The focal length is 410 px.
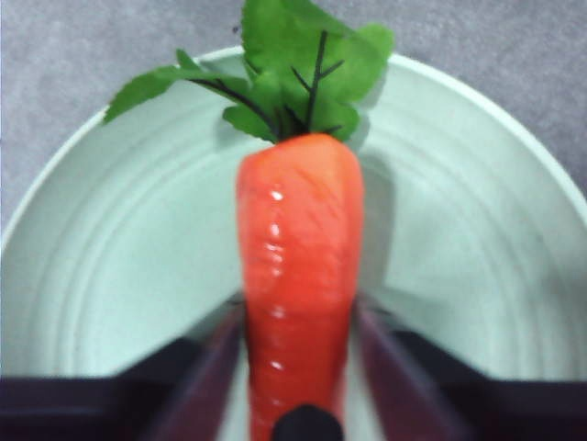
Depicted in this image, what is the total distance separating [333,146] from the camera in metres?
0.12

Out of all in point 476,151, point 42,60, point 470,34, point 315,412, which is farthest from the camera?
point 42,60

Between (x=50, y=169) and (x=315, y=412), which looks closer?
(x=315, y=412)

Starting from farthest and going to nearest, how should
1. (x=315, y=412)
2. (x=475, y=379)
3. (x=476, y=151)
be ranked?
(x=476, y=151), (x=315, y=412), (x=475, y=379)

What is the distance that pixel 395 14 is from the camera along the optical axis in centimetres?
15.8

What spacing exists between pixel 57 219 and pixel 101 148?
30mm

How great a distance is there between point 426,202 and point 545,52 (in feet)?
0.22

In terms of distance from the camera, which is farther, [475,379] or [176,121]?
[176,121]

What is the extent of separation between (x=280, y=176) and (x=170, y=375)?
0.06 metres

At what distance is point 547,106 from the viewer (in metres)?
0.14

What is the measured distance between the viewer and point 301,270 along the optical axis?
11.2 cm

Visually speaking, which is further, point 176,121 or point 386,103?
point 176,121

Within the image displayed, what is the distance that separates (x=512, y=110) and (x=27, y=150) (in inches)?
7.62

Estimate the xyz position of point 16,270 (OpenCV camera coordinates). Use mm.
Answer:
(-100, 18, 146)

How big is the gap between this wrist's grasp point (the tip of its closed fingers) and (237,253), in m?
0.03

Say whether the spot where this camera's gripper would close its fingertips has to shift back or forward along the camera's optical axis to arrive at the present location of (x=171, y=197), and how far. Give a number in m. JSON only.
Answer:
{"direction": "forward", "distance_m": 0.026}

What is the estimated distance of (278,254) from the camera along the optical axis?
0.11 m

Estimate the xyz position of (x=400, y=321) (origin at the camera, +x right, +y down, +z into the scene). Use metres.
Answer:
(0.026, 0.027, 0.109)

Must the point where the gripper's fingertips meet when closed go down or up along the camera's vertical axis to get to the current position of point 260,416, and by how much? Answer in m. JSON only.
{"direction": "down", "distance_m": 0.030}

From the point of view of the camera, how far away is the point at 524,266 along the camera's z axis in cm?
13.0

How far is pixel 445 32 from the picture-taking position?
0.15 m

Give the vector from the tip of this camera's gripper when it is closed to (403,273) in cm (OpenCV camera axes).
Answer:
(3.4, -0.8, 0.3)

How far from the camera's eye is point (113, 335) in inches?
6.01

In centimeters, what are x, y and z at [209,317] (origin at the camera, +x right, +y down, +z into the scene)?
(-2.4, 2.6, 10.8)

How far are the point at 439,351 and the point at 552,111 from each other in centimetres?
9.7

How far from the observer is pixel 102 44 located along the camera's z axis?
7.19 inches

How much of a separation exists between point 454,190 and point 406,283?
0.04m
